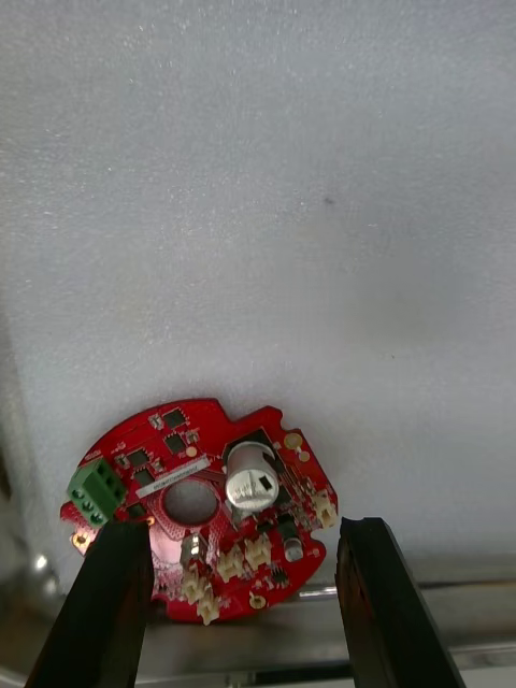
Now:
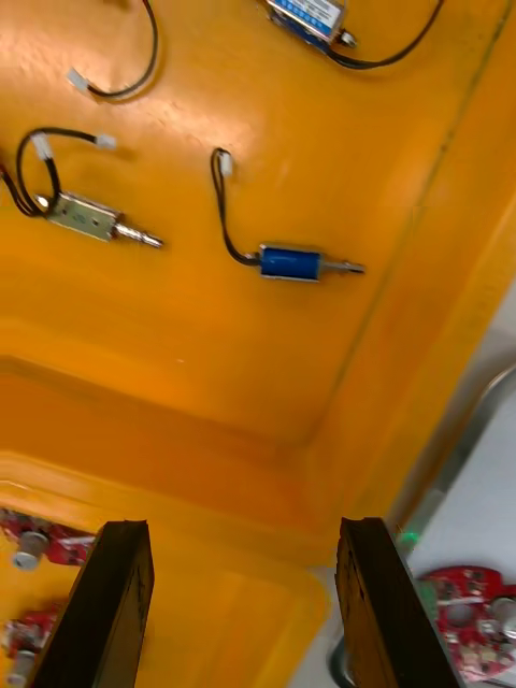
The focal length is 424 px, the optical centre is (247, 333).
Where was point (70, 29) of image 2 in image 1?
out of view
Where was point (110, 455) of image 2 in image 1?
out of view
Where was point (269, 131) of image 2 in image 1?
out of view
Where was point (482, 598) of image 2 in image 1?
[207, 457]
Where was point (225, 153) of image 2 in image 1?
out of view
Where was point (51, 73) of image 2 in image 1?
out of view
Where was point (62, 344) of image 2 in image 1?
out of view
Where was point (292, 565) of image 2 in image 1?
out of view
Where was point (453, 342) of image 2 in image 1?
out of view
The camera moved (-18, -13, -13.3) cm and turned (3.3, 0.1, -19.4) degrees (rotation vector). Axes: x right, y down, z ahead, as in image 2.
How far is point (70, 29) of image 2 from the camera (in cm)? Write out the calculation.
Match in image 1: out of view, so can't triangulate
Depth ≈ 18.3 cm
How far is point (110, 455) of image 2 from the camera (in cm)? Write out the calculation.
Match in image 1: out of view, so can't triangulate
Depth ≈ 19.2 cm
